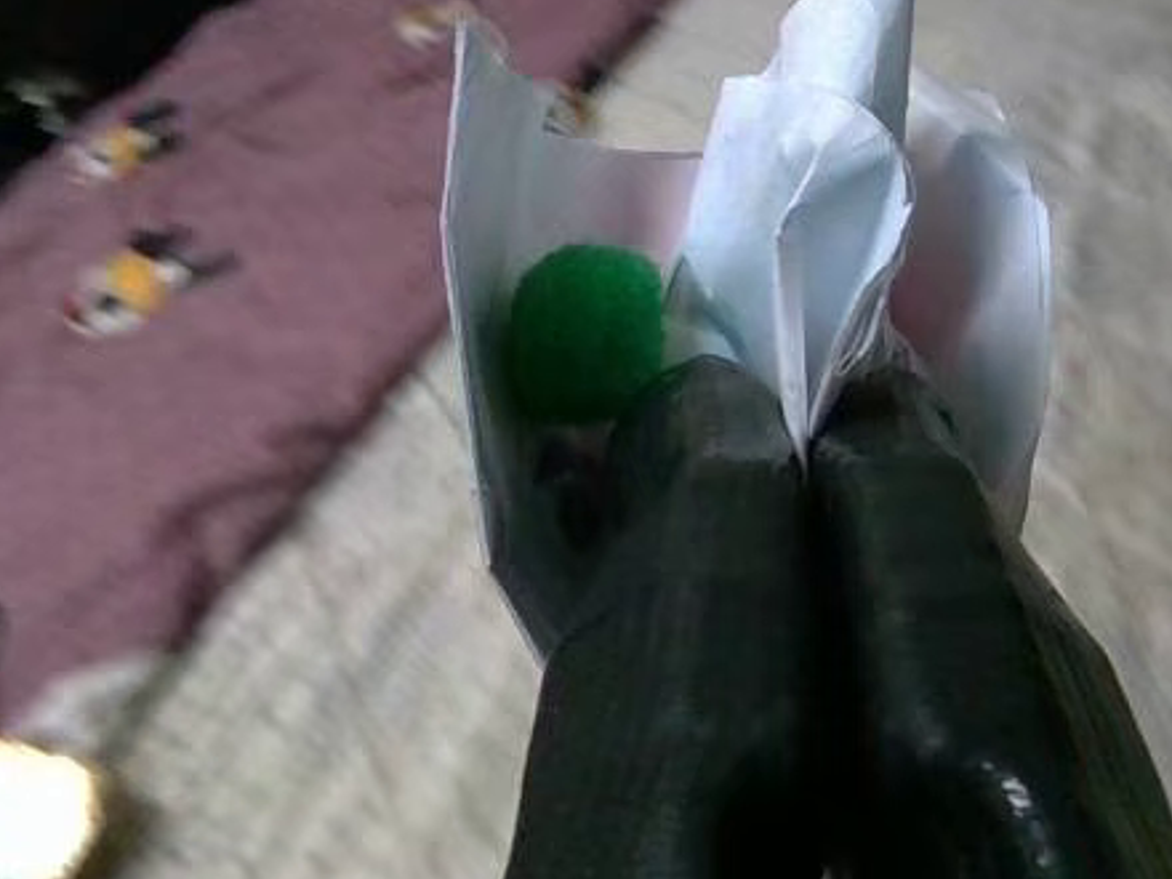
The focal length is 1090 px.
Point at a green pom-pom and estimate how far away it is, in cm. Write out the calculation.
Location: (587, 307)
Edges: (584, 246), (584, 422)
Size in pixels = 422 − 246 = 176 px
True size ≈ 1.6 cm
Distance = focal length × true size ÷ size in pixels = 1090 × 1.6 ÷ 176 = 9.9 cm
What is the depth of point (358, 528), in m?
0.569
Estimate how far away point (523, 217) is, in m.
0.102
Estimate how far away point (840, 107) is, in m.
0.088
